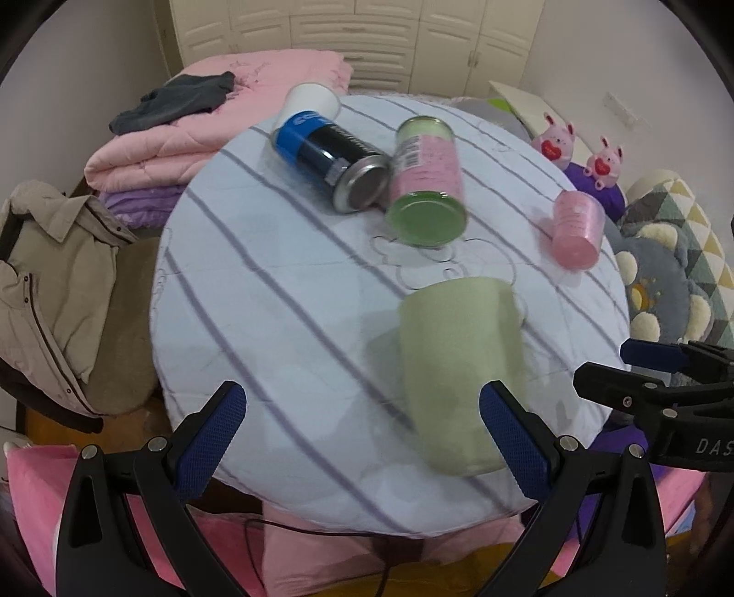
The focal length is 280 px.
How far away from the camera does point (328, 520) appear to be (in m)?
0.150

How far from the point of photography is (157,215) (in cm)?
79.4

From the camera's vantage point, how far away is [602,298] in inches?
9.03

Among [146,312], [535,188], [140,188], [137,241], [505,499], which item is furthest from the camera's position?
[140,188]

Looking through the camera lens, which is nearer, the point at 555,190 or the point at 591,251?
the point at 591,251

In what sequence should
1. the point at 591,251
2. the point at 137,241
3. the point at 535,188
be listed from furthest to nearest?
the point at 137,241, the point at 535,188, the point at 591,251

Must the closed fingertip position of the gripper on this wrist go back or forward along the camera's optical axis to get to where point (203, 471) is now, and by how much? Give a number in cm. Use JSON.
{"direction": "back", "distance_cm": 6.2}

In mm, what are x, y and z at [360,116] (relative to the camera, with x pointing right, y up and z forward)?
(0, 263, 340)

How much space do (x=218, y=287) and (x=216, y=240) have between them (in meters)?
0.054

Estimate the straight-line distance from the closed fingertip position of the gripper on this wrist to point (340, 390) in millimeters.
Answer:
60

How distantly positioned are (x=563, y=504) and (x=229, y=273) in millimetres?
249

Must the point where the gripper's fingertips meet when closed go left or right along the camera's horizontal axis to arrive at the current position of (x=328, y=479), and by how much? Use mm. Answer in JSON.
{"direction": "left", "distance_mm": 21}

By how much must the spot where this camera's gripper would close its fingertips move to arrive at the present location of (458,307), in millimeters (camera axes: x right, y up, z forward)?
(51, 32, 10)

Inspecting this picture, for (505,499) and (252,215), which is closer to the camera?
(505,499)

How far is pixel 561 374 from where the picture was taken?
19.2 cm

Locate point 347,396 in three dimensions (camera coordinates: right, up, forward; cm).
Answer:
(-0.9, -6.3, 18.2)

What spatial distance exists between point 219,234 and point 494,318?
0.784ft

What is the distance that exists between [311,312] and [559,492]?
0.188 m

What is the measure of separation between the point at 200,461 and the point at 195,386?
0.432ft

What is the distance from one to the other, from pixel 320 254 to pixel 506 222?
195mm

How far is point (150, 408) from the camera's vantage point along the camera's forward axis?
0.447 metres

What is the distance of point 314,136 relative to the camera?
0.223 metres

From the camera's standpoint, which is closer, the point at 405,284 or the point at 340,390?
the point at 340,390

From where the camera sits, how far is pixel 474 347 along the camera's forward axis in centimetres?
13.4

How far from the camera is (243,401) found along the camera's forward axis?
0.105 m

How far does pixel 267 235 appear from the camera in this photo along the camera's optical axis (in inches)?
9.42

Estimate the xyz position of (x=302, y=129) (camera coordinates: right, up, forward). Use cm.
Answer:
(-5.5, 16.3, 22.8)
